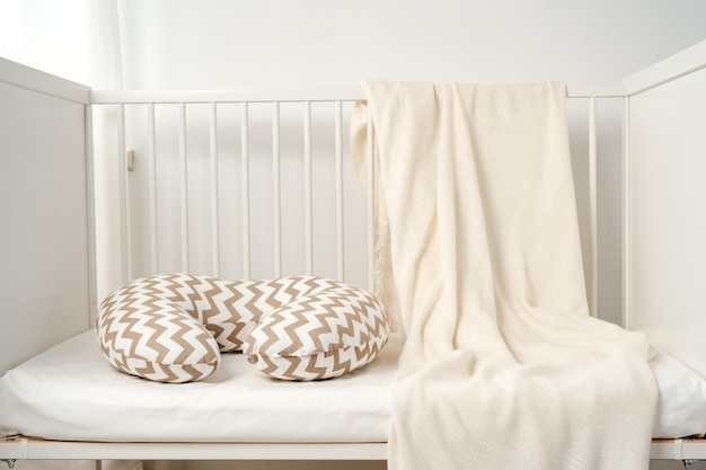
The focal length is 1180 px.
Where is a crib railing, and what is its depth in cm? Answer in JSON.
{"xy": [267, 185], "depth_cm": 280.0}
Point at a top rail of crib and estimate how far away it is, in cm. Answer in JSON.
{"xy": [302, 97], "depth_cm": 258.6}
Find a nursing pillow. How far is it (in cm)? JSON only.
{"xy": [193, 321], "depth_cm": 220.1}
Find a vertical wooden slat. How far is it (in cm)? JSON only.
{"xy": [627, 214], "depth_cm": 250.9}
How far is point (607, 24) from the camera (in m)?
2.788
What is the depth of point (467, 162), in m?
2.500
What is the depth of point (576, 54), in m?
2.791
